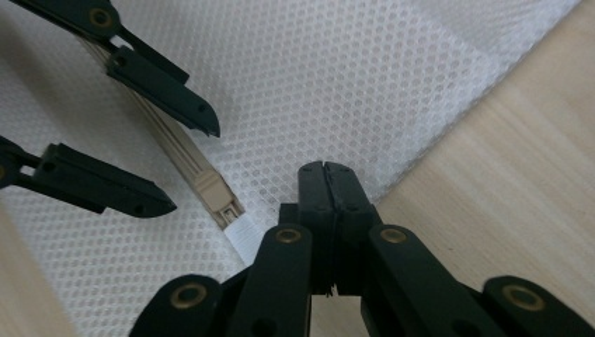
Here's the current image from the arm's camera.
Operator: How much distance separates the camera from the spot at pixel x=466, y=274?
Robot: 10.7 centimetres
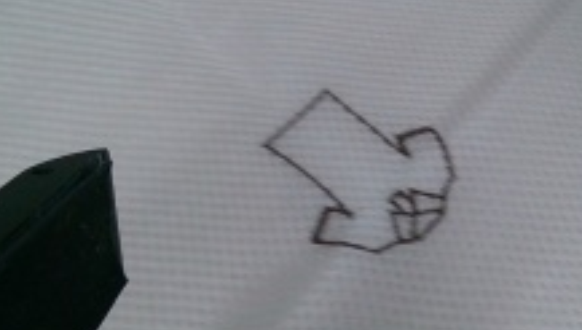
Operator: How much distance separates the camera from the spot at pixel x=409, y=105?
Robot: 22.6 centimetres
